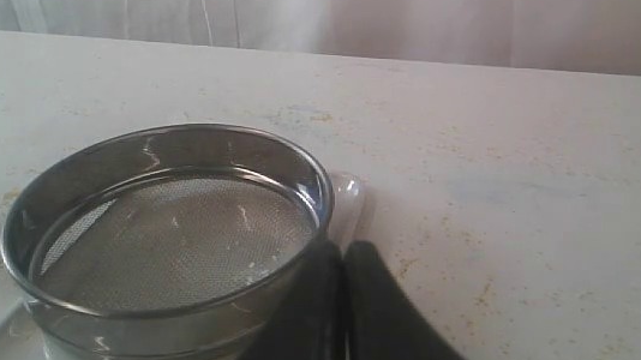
| lateral correction for the sieve | left |
| fingertips to the sieve along approach axis (cm) | 26.5 |
